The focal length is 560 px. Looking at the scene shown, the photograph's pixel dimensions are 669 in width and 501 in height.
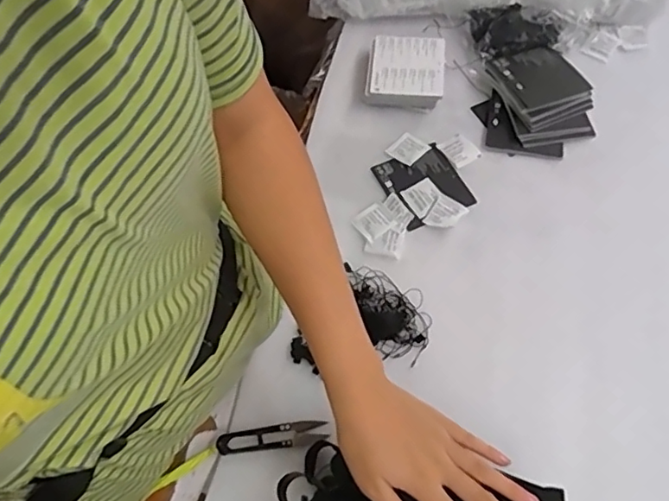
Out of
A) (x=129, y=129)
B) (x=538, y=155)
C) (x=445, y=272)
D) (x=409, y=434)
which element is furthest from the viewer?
(x=538, y=155)

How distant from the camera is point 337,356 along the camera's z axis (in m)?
0.413

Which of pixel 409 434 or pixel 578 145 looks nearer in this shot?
pixel 409 434

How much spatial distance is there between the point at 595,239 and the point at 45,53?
583 millimetres

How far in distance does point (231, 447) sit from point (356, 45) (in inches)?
21.63

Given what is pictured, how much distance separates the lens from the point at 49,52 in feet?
0.685

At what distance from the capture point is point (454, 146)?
2.228 feet

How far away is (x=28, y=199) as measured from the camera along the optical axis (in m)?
0.218

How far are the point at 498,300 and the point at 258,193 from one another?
0.307 m

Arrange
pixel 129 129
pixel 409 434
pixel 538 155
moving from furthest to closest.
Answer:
pixel 538 155 > pixel 409 434 > pixel 129 129

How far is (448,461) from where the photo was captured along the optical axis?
43.1 cm

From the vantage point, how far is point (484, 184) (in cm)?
65.8

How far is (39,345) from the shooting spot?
0.756ft

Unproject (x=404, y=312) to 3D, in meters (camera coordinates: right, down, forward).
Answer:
(0.072, 0.063, 0.576)

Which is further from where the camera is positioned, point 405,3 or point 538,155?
point 405,3

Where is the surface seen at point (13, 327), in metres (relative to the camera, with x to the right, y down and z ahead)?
(-0.126, 0.030, 0.220)

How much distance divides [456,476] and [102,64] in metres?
0.370

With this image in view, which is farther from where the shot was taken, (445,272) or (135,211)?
(445,272)

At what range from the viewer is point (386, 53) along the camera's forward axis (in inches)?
28.30

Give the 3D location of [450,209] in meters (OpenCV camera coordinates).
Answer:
(0.131, -0.046, 0.635)

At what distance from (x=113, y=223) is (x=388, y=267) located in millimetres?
390

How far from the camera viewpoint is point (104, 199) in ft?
0.798

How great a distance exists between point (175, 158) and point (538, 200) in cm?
48.8
